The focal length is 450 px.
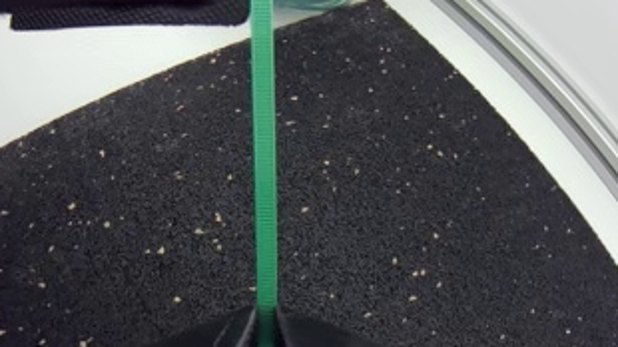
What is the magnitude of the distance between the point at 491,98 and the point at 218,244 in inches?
13.12

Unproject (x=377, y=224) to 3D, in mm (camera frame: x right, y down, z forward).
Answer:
(55, 40, 356)

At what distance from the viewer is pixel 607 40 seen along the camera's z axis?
0.409 m

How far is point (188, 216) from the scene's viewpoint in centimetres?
33.7

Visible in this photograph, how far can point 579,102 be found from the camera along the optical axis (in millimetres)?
445

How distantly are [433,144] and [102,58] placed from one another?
339 millimetres

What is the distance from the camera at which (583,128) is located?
44.2cm

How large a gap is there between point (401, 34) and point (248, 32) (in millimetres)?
169

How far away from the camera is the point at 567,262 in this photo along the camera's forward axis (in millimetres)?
363

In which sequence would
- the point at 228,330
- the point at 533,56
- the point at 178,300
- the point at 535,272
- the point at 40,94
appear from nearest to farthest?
the point at 228,330 → the point at 178,300 → the point at 535,272 → the point at 40,94 → the point at 533,56

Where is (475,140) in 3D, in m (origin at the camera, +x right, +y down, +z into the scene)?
(0.161, -0.033, 0.418)

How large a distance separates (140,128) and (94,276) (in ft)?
0.446

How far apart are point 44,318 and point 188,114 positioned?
209mm

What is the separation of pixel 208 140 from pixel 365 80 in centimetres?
16.6

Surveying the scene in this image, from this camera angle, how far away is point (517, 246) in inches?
14.34

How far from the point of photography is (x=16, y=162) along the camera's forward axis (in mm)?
339

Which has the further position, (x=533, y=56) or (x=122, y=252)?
(x=533, y=56)

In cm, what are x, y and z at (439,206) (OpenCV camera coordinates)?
(11.1, 2.7, 37.3)

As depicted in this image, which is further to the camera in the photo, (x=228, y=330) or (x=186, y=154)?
(x=186, y=154)

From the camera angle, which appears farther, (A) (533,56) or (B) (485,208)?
(A) (533,56)

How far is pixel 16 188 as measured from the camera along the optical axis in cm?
32.6

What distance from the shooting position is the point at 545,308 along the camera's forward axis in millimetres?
337

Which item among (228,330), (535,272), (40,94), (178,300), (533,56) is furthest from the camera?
(533,56)
